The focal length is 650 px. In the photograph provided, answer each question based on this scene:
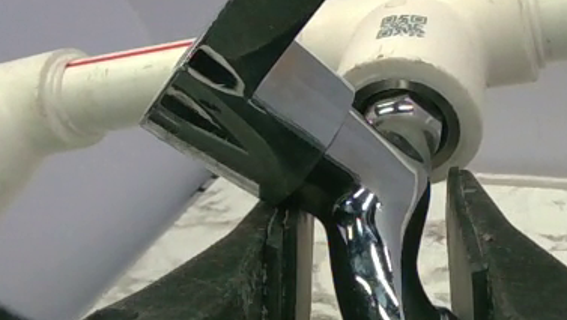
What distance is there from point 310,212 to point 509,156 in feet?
2.07

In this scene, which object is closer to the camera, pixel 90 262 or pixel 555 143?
pixel 555 143

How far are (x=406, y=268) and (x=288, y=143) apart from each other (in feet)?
0.10

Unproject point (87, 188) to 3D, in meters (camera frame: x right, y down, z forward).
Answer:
(-0.236, 0.033, 0.873)

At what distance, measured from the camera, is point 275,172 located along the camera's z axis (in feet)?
0.38

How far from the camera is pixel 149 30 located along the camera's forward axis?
905 millimetres

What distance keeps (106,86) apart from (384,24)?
99 millimetres

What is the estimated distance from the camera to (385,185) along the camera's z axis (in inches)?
4.66

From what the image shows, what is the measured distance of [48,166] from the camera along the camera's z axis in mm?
830

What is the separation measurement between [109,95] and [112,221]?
2.357ft

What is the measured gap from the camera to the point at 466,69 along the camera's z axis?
0.15 metres

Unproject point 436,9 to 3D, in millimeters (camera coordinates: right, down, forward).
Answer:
(38, -37, 154)

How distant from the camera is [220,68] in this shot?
0.360ft

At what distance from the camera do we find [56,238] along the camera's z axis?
84.6 cm

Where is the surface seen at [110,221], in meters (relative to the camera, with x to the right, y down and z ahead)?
(-0.215, 0.077, 0.904)

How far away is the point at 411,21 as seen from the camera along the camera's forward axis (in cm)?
15.1

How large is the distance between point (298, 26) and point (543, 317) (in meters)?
0.06

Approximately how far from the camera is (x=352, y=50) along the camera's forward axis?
0.16 metres
